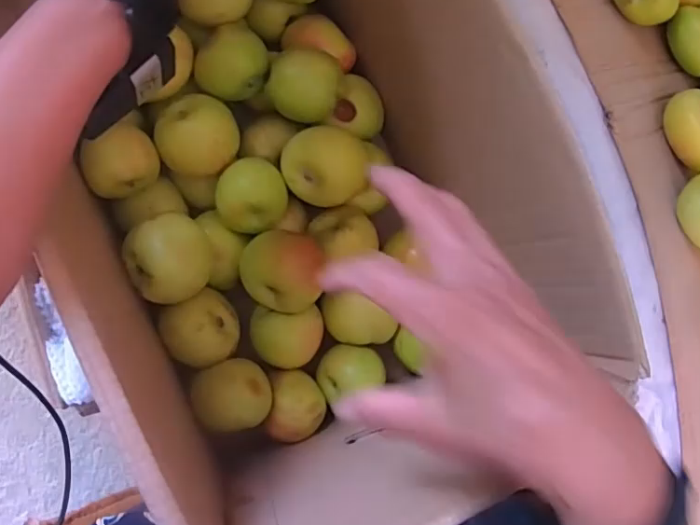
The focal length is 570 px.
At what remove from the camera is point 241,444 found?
0.486 metres

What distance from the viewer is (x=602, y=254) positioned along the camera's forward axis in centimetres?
31.2

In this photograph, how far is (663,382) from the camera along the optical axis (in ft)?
1.375

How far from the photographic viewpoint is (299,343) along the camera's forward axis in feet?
1.473

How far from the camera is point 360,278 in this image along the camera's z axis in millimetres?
241

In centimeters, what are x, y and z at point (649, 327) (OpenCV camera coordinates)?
(24.3, 4.3, 41.0)

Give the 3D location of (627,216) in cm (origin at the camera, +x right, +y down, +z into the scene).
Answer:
(21.8, -3.9, 40.5)

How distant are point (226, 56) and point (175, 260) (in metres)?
0.159

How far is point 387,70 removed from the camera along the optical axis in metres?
0.466

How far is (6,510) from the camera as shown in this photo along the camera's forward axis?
0.643 meters

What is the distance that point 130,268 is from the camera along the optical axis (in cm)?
38.9

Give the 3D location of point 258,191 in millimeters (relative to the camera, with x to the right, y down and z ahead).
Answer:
(-66, -53, 416)

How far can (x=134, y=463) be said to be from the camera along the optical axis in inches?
9.56
